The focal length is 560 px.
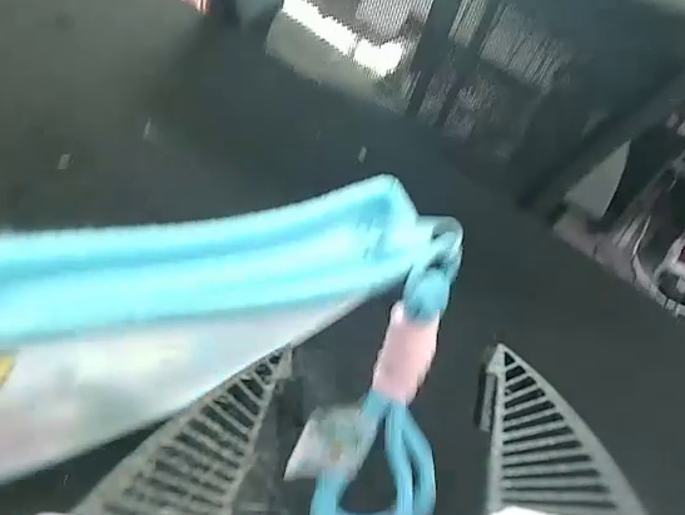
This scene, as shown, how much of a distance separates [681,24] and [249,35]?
0.350 meters

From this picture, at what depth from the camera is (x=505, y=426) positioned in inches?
4.09

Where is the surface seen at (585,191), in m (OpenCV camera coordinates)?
(0.282, -0.077, 0.648)

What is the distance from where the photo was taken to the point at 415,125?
1.626 ft

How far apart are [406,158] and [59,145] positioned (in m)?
0.256

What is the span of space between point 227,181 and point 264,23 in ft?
0.680

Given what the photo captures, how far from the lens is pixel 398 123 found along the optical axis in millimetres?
492

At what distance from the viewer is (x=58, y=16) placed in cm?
48.9

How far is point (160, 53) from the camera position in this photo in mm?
484

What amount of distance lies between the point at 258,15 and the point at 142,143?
0.197 meters

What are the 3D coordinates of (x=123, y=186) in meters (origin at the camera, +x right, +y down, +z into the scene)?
(-0.147, -0.048, 0.388)

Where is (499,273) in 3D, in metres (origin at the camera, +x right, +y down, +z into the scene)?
(0.113, 0.012, 0.404)

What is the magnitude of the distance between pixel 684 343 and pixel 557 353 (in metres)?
0.106

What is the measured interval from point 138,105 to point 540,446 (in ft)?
1.372

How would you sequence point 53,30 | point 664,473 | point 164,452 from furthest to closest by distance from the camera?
1. point 53,30
2. point 664,473
3. point 164,452

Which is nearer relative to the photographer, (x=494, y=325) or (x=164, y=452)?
(x=164, y=452)

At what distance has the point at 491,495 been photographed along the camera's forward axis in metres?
0.088

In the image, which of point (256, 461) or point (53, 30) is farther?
point (53, 30)

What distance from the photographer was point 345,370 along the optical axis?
333mm

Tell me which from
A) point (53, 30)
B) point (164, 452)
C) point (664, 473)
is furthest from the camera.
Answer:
point (53, 30)

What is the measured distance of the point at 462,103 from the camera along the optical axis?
477mm

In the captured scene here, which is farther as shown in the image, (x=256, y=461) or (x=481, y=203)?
(x=481, y=203)

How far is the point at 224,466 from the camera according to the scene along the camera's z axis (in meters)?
0.089
